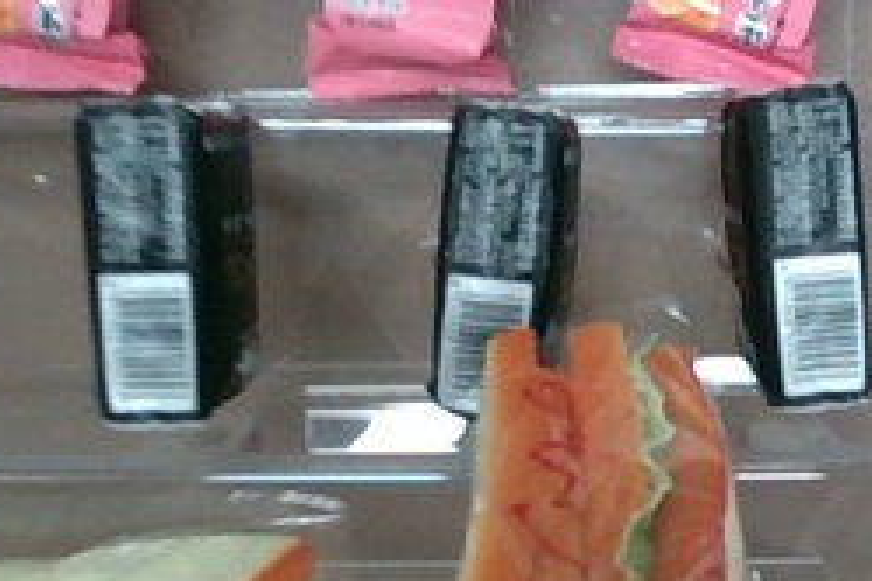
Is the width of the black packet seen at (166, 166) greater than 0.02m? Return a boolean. true
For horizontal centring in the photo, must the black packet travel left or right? right
